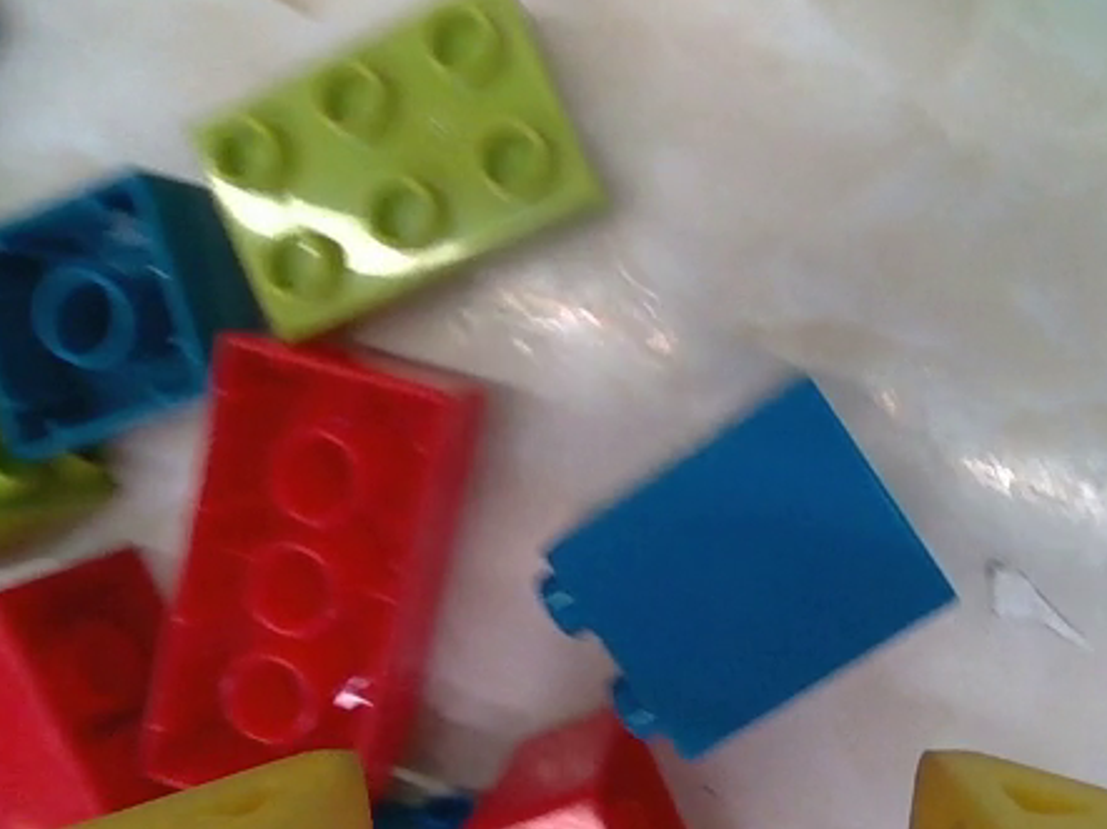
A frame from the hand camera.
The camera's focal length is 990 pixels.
Operator: Does the blue brick near (760, 567) come after or before the image centre in a right-to-left scan?
Robot: before
Operator: If the arm adds an item to the right end of the row formed by the blue brick near (760, 567) and the lime brick near (419, 154), which one does it go next to, the lime brick near (419, 154) or the blue brick near (760, 567)?
Robot: the blue brick
